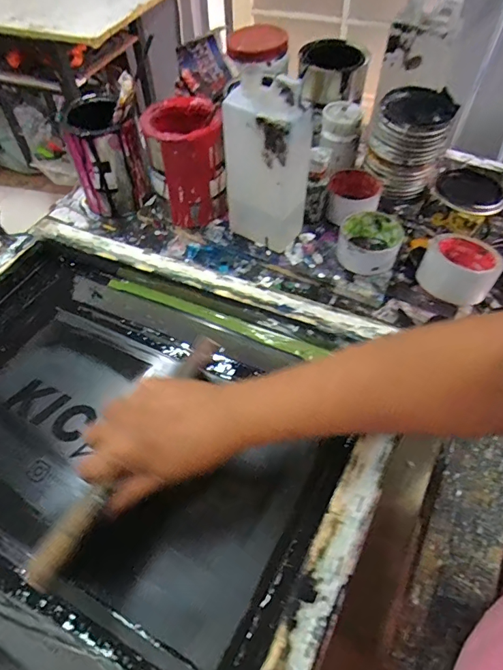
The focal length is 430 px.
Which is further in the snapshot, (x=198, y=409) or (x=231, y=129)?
(x=231, y=129)

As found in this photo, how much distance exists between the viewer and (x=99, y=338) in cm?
53.5

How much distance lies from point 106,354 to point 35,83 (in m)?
1.527

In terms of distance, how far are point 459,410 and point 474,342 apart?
0.167ft

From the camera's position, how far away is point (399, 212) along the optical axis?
2.161 ft

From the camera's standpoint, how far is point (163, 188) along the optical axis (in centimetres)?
61.4

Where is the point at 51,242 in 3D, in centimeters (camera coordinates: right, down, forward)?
(-28.1, -13.1, 60.6)

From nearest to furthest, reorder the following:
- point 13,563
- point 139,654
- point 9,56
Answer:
point 139,654
point 13,563
point 9,56

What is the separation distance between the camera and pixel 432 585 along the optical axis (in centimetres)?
40.0

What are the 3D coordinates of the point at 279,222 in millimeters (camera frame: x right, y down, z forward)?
(38, -152, 585)

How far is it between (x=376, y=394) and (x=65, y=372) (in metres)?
0.363

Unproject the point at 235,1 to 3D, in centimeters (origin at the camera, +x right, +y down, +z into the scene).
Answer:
(-7.1, -148.5, 191.8)

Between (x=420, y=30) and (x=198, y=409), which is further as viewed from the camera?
(x=420, y=30)

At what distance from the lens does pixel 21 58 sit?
1477 mm

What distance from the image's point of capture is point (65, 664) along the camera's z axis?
1.099 feet

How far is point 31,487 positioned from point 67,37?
1.339m

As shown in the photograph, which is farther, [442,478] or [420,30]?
[420,30]

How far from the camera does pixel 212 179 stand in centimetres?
60.3

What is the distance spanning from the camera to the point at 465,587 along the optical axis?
39.6 centimetres

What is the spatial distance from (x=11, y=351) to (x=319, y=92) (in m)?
0.583

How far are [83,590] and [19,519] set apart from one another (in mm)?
105

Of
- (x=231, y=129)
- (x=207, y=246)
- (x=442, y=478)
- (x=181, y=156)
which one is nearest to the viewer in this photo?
(x=442, y=478)

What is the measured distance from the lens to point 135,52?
173.7 centimetres
